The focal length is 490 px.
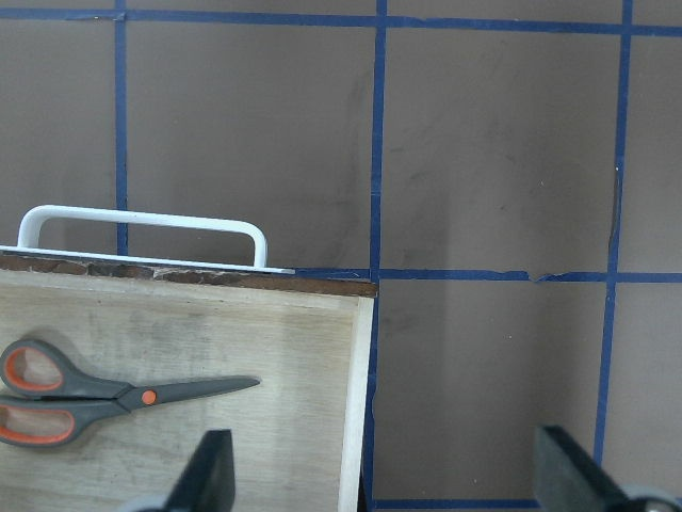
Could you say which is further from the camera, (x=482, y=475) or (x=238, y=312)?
(x=482, y=475)

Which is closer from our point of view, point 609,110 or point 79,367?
point 79,367

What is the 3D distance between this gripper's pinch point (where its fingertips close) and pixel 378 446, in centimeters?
36.8

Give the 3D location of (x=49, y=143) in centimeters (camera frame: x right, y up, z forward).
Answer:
(-28.1, 10.4, 46.4)

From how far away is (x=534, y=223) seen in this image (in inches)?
19.08

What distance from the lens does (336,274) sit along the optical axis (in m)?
0.484

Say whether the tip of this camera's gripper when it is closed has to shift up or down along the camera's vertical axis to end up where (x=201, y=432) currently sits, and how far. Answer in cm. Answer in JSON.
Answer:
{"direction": "down", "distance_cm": 7.2}

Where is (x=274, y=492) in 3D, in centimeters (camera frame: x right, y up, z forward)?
(-5.4, -17.8, 36.6)

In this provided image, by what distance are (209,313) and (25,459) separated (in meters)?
0.177

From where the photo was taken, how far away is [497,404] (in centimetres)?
50.0

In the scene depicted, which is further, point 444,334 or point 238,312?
point 444,334

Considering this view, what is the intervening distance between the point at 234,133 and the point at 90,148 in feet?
0.452

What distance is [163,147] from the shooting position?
0.468 meters

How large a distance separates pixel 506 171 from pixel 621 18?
0.595ft

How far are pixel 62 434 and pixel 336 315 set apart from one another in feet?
0.708

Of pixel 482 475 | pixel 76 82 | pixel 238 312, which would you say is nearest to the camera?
pixel 238 312

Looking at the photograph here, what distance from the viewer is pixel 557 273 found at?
0.490m

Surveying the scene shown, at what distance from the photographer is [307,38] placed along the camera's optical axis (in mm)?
463

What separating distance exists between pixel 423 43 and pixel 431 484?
0.439 m

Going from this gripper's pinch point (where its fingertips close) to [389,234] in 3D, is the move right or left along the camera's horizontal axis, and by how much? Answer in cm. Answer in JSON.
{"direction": "right", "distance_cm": 3.1}

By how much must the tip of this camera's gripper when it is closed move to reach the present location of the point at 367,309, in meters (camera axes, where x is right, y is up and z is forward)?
(0.002, 0.023, 0.161)

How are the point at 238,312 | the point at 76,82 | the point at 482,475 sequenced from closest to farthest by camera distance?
the point at 238,312
the point at 76,82
the point at 482,475

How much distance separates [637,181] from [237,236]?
15.62 inches

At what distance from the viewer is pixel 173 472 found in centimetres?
36.5

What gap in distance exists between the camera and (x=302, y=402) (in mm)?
367

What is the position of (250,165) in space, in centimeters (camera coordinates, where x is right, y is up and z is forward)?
(-9.2, 8.3, 47.2)

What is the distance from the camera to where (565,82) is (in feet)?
1.553
